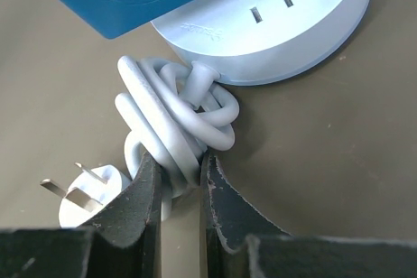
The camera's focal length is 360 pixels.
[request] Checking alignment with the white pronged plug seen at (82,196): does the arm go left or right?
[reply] left
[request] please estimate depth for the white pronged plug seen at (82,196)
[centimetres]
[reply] 15.5 centimeters
